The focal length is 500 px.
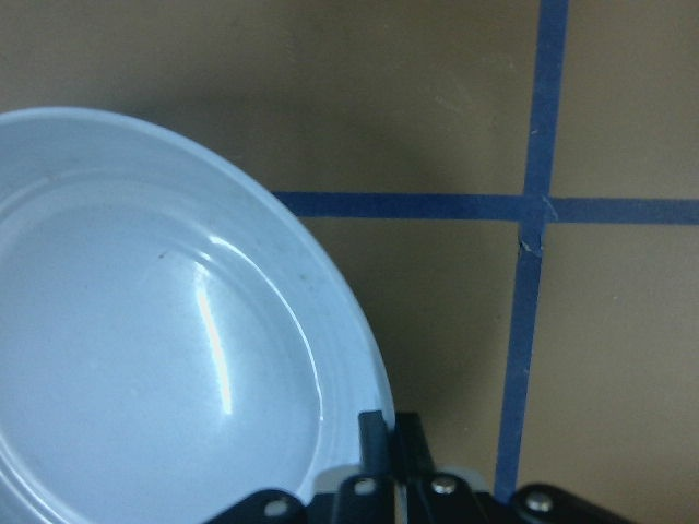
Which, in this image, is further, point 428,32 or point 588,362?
point 588,362

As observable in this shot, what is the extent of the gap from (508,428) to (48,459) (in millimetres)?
204

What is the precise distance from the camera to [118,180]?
198 millimetres

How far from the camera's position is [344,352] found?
20.8 centimetres

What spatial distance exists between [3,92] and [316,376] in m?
0.17

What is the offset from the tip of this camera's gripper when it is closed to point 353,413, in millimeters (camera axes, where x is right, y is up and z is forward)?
(-12, -3, 45)

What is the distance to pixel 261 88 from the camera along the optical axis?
0.622 ft

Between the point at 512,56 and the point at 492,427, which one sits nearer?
the point at 512,56

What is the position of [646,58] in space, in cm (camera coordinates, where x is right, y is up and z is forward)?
(10.4, 7.2, 18.0)

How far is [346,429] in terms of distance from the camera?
0.681ft

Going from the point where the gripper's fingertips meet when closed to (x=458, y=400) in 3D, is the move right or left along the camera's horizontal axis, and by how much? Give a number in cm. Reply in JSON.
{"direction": "right", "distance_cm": 3.3}

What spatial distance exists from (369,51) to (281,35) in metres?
0.03

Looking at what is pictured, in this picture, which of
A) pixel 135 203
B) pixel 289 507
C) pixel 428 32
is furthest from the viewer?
pixel 135 203

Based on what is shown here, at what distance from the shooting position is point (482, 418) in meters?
0.22

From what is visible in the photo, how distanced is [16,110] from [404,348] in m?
0.18

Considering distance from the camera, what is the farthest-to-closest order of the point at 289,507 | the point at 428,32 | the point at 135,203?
the point at 135,203 > the point at 428,32 > the point at 289,507

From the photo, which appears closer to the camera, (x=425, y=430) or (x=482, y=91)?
(x=482, y=91)

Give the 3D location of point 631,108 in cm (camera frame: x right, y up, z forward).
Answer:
(10.1, 5.5, 18.4)

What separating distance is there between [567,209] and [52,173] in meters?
0.20

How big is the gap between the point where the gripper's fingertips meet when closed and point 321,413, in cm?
6.0

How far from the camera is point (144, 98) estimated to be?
19.3 centimetres

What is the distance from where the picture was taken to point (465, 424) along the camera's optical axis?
0.725 feet

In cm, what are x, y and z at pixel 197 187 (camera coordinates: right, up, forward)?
(-6.2, 2.8, 19.8)

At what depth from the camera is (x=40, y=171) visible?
197mm

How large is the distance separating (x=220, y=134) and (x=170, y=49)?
0.115ft

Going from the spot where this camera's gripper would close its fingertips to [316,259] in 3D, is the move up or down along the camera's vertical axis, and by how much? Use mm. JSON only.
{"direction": "up", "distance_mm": 60}

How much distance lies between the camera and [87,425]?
0.22 metres
